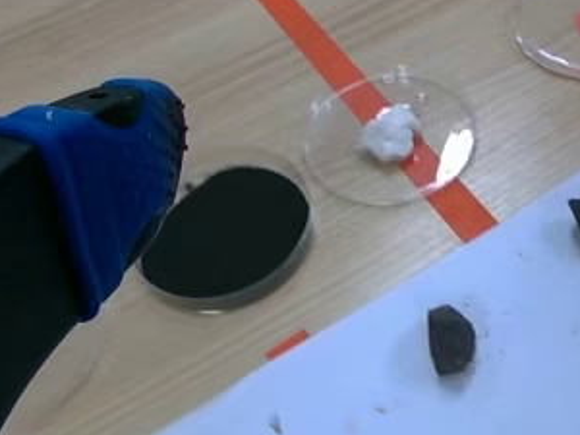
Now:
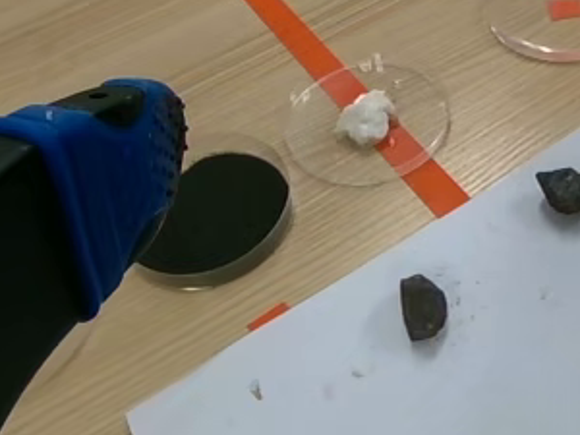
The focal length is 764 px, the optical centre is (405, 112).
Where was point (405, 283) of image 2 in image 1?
[432, 314]
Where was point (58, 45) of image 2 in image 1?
[67, 45]
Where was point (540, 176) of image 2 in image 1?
[572, 203]
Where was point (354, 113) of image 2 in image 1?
[377, 128]
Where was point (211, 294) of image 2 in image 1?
[229, 318]
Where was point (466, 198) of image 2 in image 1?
[494, 222]
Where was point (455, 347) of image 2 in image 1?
[483, 381]
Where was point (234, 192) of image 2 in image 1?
[252, 209]
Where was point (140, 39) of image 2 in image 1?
[152, 42]
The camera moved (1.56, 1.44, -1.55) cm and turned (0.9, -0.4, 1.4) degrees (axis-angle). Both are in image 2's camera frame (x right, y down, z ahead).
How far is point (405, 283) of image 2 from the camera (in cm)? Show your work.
Match in image 1: (432, 314)
Lens distortion: small
Without the rotation = (432, 314) rotated by (-0.9, 0.4, -1.4) degrees = (443, 326)
Parallax in y = 326 - 283 = 43 px
Pixels from centre = 326 - 112 = 214 px
Depth = (focal length · move down - pixels from centre · move ahead) / parallax = (764 · 1.44 - 214 · (-1.55)) / 43 = (1100.16 - (-331.7)) / 43 = 1431.86 / 43 = 33.3 cm
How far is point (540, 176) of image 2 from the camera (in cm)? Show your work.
Match in image 1: (572, 203)
Lens distortion: small
Without the rotation = (572, 203) rotated by (-0.9, 0.4, -1.4) degrees = (580, 211)
Parallax in x = 580 - 540 = 40 px
Pixels from centre = 580 - 405 = 175 px
Depth = (focal length · move right - pixels from centre · move ahead) / parallax = (764 · 1.56 - 175 · (-1.55)) / 40 = (1191.84 - (-271.25)) / 40 = 1463.09 / 40 = 36.6 cm
